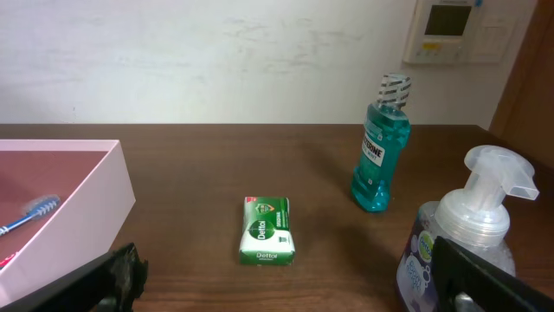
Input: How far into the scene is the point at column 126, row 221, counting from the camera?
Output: Roughly 0.346 m.
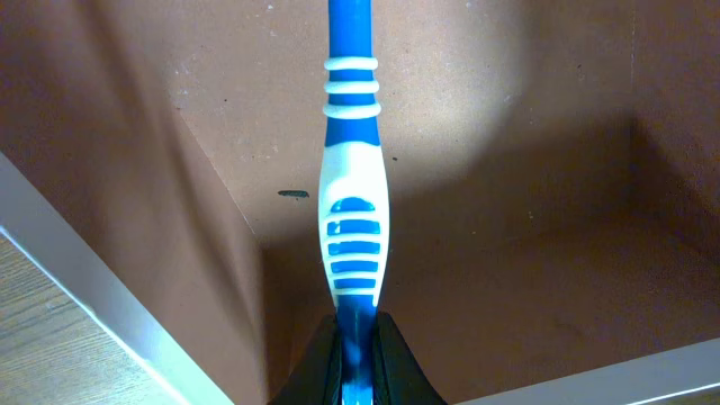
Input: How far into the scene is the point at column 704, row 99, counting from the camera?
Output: Roughly 0.128 m.
